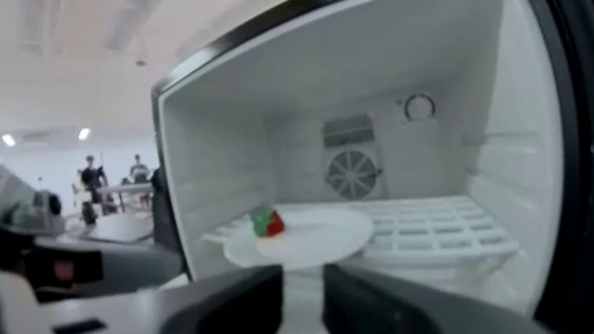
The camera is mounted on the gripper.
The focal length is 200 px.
Q1. distance from camera to the round fan grille seen at 352,175, in cm? No need to be exact. Number only.
A1. 33

Q2. Tell me the width of the round fan grille seen at 352,175 in the real world. Report lengths in cm. No need to be exact. Number only.
A2. 8

Q3. camera to the plate seen at 318,236 distance pls
Report lengths in cm. No need to be exact. Number only.
A3. 20

